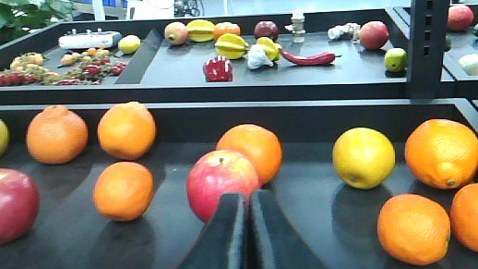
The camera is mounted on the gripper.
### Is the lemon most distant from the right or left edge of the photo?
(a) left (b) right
(a) left

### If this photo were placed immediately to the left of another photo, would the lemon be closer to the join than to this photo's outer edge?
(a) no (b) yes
(b) yes

